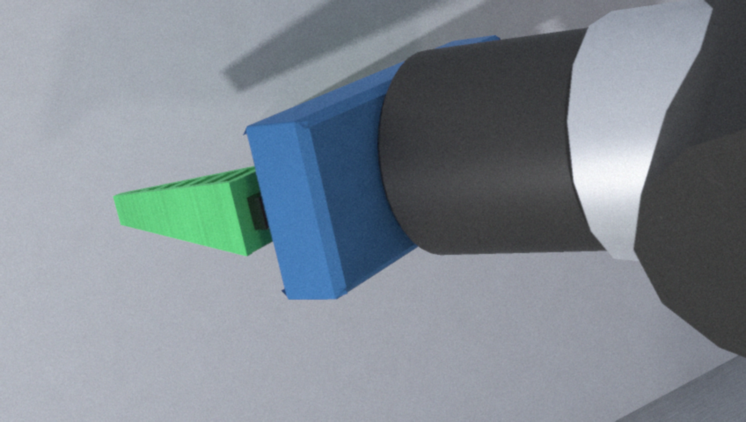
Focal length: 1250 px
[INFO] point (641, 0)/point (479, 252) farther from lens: point (641, 0)
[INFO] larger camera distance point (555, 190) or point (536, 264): point (536, 264)
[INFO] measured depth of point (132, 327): 58 cm
